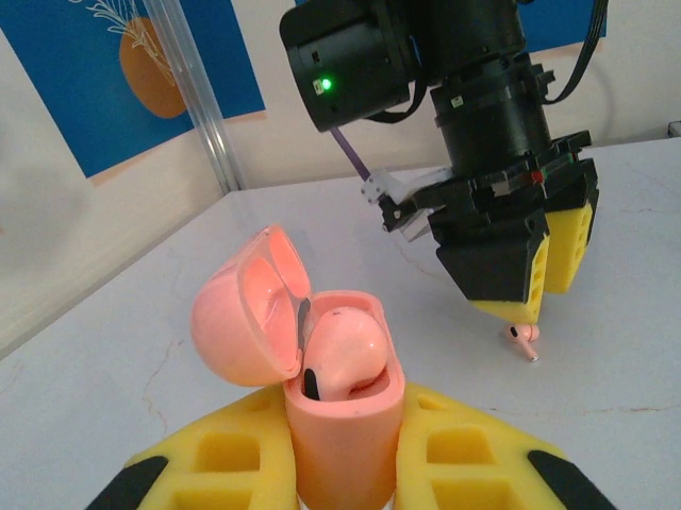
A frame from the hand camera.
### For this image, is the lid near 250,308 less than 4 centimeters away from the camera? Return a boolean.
False

